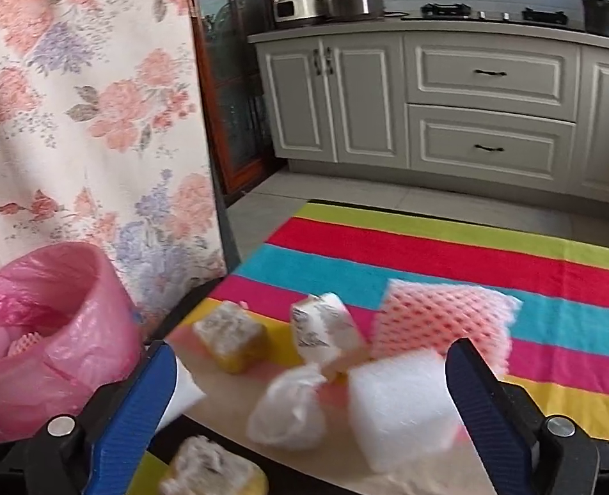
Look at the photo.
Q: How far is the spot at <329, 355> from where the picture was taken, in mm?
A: about 279 mm
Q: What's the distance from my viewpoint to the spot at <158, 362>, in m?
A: about 0.102 m
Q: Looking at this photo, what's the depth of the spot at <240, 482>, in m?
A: about 0.219 m
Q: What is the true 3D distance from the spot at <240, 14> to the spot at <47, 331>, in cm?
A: about 206.3 cm
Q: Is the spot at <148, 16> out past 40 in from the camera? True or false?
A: false
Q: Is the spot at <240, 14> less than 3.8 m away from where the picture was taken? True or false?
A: true
